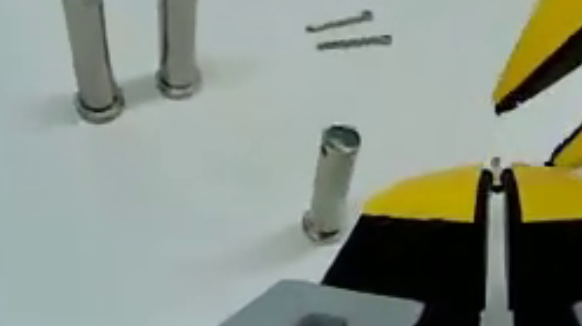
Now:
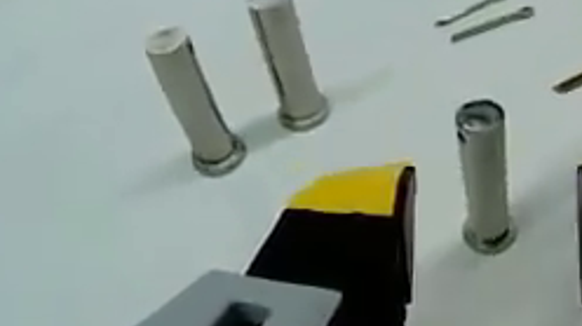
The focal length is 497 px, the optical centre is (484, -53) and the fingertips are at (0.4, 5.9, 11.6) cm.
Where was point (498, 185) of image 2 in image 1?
[340, 194]
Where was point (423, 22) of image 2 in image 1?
[295, 23]
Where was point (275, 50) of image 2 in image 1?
[171, 21]
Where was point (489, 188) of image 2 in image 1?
[333, 195]
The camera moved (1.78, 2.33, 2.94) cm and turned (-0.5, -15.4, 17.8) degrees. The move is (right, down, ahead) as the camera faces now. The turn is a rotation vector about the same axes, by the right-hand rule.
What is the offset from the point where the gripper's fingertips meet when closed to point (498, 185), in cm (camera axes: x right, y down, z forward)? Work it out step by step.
Same point in image 1: (340, 194)
Lens distortion: too large to triangulate
Depth by eye ≈ 13.8 cm
Right of the camera ≈ 0.4 cm
Down from the camera ≈ 7.2 cm
From the fingertips = (right, down, depth) − fingertips = (0.4, 7.2, 13.8) − (0.4, 5.9, 11.6) = (0.0, 1.3, 2.2) cm
Would the fingertips close on that exact spot? no
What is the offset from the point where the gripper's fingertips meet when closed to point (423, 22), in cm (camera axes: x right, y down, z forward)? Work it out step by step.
Same point in image 1: (295, 23)
Lens distortion: too large to triangulate
Depth by eye ≈ 28.7 cm
Right of the camera = (x − centre x) × depth ÷ focal length = (423 − 484) × 28.7 ÷ 497 = -3.5 cm
Down from the camera = (y − centre y) × depth ÷ focal length = (22 − (-53)) × 28.7 ÷ 497 = 4.3 cm
From the fingertips = (right, down, depth) − fingertips = (-3.5, 4.3, 28.7) − (0.4, 5.9, 11.6) = (-3.9, -1.6, 17.1) cm
Would the fingertips close on that exact spot? no
